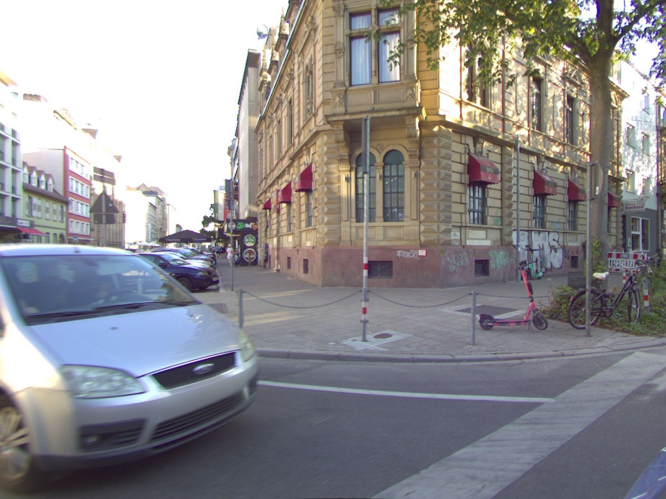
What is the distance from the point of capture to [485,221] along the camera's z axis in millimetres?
14544

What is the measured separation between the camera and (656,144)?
2818 cm

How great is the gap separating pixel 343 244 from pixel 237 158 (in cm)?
3236

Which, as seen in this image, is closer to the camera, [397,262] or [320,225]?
[397,262]

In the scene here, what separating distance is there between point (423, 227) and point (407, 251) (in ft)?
2.82

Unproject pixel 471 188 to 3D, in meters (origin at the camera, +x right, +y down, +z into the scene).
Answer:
(4.76, -2.02, 14.05)

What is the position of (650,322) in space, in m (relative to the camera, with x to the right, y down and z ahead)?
(5.74, 1.26, 7.33)

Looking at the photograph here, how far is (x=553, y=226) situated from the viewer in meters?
17.7

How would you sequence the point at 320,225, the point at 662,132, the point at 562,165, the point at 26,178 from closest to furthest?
the point at 320,225 → the point at 562,165 → the point at 662,132 → the point at 26,178

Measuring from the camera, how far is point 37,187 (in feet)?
172

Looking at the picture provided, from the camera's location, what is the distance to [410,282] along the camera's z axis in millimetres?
12807

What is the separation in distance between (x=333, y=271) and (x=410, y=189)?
3546mm

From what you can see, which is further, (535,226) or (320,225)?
(535,226)

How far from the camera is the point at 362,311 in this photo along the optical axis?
870 centimetres

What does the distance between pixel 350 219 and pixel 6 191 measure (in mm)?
45000

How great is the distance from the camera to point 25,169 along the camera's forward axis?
49.4 metres

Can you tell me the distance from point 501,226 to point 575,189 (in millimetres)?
6498

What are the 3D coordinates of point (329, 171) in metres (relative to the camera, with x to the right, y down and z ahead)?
(-0.10, -2.48, 13.58)

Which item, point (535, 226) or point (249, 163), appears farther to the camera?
point (249, 163)

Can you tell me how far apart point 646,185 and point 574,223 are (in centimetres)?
1340

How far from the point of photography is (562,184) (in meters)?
18.5

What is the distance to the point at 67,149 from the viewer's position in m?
60.3

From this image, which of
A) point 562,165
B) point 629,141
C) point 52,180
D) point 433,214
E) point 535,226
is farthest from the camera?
point 52,180
